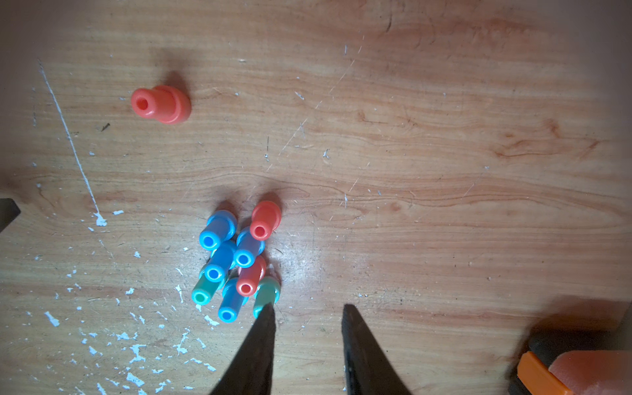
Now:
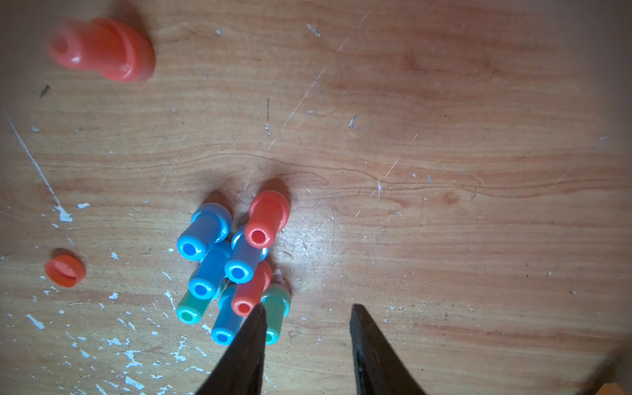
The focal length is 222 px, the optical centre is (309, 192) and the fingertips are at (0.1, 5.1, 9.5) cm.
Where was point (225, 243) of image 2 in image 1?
[231, 241]
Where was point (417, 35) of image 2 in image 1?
[364, 101]
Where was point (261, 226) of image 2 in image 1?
[262, 224]
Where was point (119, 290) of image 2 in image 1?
[136, 286]
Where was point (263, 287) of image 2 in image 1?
[259, 276]
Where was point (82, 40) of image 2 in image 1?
[156, 102]
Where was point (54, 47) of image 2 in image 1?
[138, 105]
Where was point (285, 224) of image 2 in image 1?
[278, 226]
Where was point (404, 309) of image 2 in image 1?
[369, 295]
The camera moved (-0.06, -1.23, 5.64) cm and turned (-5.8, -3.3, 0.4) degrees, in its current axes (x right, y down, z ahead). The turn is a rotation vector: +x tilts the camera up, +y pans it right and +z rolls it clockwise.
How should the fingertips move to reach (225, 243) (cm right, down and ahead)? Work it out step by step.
In image 1: (231, 241)
Lens distortion: small
Corrected for the turn = (231, 241) rotated by (5.8, 3.3, -0.4) degrees = (247, 218)
Shift in y = 218 - 243 = -25 px
Pixels from centre = 218 - 192 = 26 px
Depth = (focal length * move down - pixels from centre * move ahead) / shift = (222 * (-1.23) - 26 * 5.64) / (-25) = (-273.06 - 146.64) / (-25) = -419.7 / (-25) = 16.8 cm
Right of the camera: about -6.3 cm
Down from the camera: about 3.6 cm
From the fingertips = (right, down, depth) - fingertips = (-6.3, 3.6, 16.8) - (0.1, 5.1, 9.5) = (-6.4, -1.5, 7.3) cm
Between the fingers? no
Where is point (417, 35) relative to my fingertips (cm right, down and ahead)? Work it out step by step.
In image 1: (364, 101)
Lens distortion: small
Corrected for the turn = (364, 101) rotated by (5.8, 3.3, -0.4) degrees = (380, 71)
Shift in x = 380 - 417 = -37 px
Pixels from centre = 380 - 309 = 71 px
Depth = (focal length * move right - pixels from centre * move ahead) / shift = (222 * (-0.06) - 71 * 5.64) / (-37) = (-13.32 - 400.44) / (-37) = -413.76 / (-37) = 11.2 cm
Right of the camera: about 5.5 cm
Down from the camera: about -7.4 cm
From the fingertips = (right, down, depth) - fingertips = (5.5, -7.4, 11.2) - (0.1, 5.1, 9.5) = (5.4, -12.5, 1.7) cm
Between the fingers? no
